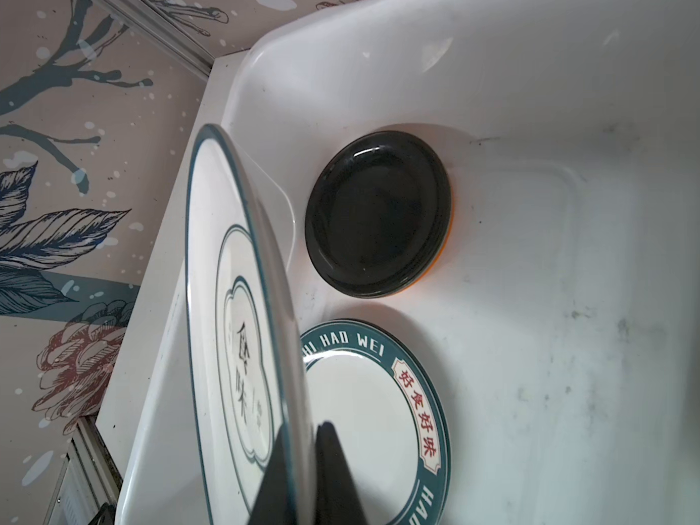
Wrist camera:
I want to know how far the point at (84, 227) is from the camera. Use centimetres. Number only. 57.5
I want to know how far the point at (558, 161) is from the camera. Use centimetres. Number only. 27.8
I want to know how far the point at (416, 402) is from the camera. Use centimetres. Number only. 28.3
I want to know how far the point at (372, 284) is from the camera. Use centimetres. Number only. 30.8
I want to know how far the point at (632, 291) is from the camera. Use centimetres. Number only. 24.1
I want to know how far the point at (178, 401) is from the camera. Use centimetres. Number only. 28.3
